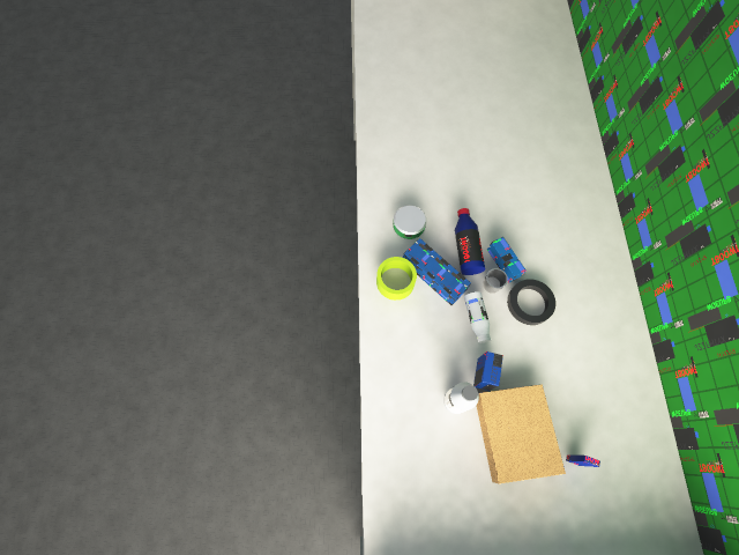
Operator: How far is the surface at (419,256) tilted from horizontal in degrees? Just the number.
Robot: 1
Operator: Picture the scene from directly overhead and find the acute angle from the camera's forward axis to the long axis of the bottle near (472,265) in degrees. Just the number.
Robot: 7
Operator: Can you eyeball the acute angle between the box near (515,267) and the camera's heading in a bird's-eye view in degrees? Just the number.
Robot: 30
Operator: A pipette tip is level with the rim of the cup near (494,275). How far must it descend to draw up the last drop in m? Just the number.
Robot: 0.04
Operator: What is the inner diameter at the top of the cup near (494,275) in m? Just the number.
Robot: 0.05
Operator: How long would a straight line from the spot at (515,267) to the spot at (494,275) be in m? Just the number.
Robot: 0.05
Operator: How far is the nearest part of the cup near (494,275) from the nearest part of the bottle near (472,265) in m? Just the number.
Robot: 0.01
